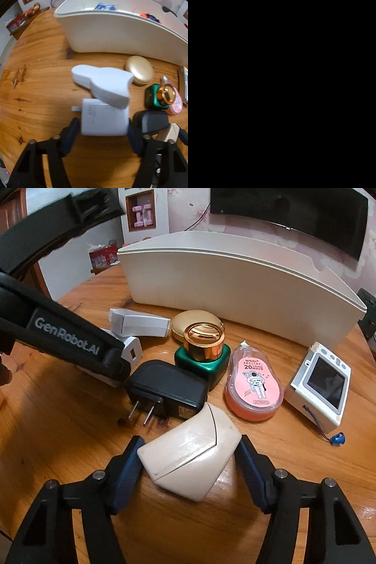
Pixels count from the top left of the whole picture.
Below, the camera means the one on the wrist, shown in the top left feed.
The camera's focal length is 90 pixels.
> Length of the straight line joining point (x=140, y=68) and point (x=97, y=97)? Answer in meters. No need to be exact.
The distance separating point (x=140, y=68) and point (x=97, y=97) is roughly 0.08 meters.
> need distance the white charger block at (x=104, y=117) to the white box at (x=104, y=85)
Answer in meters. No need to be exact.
The direct distance between the white charger block at (x=104, y=117) and the white box at (x=104, y=85) works out to 0.04 meters.
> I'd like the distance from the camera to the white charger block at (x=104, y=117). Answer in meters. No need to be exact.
The white charger block at (x=104, y=117) is at a depth of 0.10 meters.
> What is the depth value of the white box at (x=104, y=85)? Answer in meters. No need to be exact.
Measured from the camera, the white box at (x=104, y=85) is 0.09 meters away.
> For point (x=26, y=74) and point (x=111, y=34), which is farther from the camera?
Ranking point (x=26, y=74) and point (x=111, y=34) by depth, the farther comes out as point (x=26, y=74).
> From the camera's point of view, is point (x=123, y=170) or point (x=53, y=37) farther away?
Checking point (x=53, y=37) against point (x=123, y=170), the farther from the camera turns out to be point (x=53, y=37).
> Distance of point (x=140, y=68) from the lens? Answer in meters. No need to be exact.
The range from the camera to point (x=140, y=68) is 0.12 meters.
